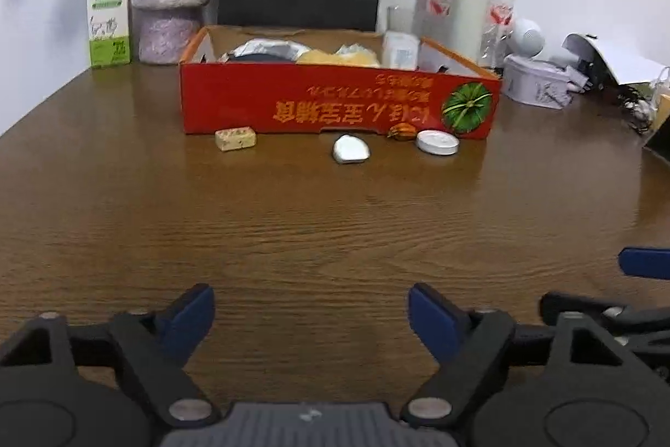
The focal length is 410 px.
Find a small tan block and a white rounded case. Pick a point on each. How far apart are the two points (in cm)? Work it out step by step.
Small tan block: pixel (236, 139), depth ≈ 35.0 cm
White rounded case: pixel (351, 149), depth ≈ 34.4 cm
Difference across the image ≈ 9.9 cm
Depth difference = 35.0 − 34.4 = 0.6 cm
Distance = √(difference across the image² + depth difference²) = √(9.9² + 0.6²) = 9.9 cm
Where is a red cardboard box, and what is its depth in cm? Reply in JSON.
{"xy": [316, 108], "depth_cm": 37.7}
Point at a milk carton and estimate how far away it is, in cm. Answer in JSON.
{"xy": [109, 1], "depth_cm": 55.8}
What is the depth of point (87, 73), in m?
0.57
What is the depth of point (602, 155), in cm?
43.5
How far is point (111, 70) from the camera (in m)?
0.58
